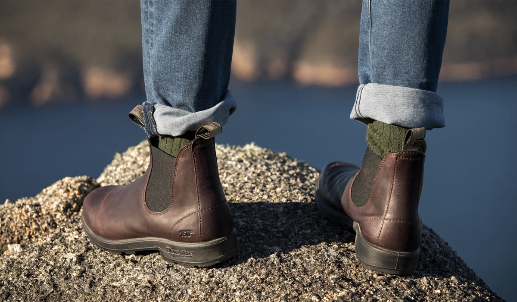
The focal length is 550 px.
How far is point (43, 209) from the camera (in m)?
1.161
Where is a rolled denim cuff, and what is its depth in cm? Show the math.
Location: (185, 118)
Endpoints: (144, 123), (235, 110)
Apparent span = √((235 − 144)² + (123 − 110)²) = 92 px
Real span ≈ 13.7 cm
Distance = focal length × real span ÷ apparent span = 550 × 13.7 ÷ 92 = 81.9 cm
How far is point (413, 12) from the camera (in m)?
0.793
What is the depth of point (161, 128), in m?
0.836
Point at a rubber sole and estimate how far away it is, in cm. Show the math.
Location: (173, 248)
Endpoints: (88, 237), (235, 254)
Apparent span = √((235 − 88)² + (254 − 237)²) = 148 px
Real span ≈ 23.7 cm
Distance = focal length × real span ÷ apparent span = 550 × 23.7 ÷ 148 = 88.1 cm
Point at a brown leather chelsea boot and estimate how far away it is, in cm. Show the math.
Location: (168, 208)
Endpoints: (85, 230), (222, 194)
Apparent span = √((222 − 85)² + (230 − 194)²) = 142 px
Real span ≈ 22.7 cm
Distance = focal length × real span ÷ apparent span = 550 × 22.7 ÷ 142 = 87.9 cm
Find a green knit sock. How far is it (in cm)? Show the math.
Location: (387, 138)
Endpoints: (366, 134), (425, 145)
Apparent span = √((425 − 366)² + (145 − 134)²) = 60 px
Real span ≈ 9.4 cm
Distance = focal length × real span ÷ apparent span = 550 × 9.4 ÷ 60 = 86.2 cm
